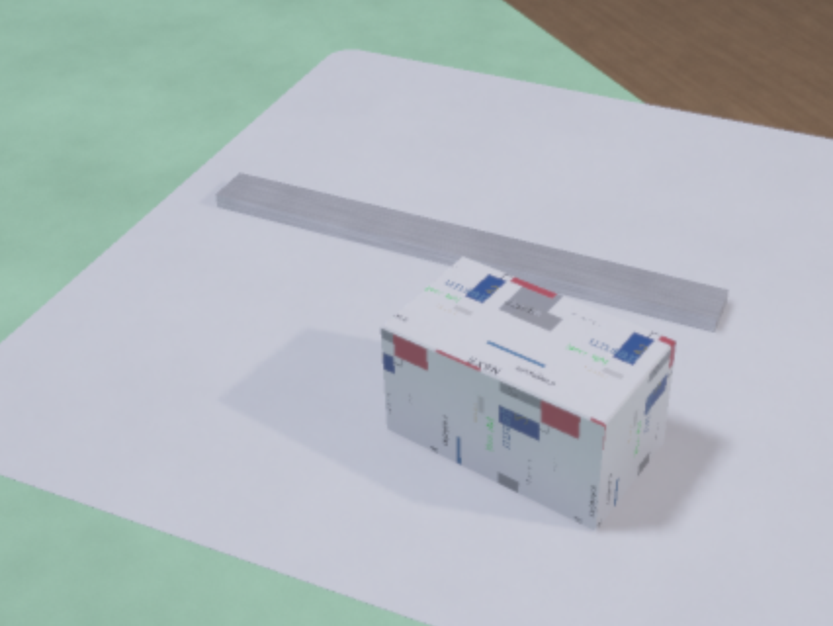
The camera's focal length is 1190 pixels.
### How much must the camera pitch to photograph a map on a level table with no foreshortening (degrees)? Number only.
52

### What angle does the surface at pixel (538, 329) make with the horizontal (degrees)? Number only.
0

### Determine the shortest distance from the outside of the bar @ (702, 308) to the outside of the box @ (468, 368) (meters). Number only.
0.056

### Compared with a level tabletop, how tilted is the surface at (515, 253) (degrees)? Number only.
0

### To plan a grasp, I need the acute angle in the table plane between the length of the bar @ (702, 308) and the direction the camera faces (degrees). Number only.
63

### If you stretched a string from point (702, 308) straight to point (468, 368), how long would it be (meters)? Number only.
0.141

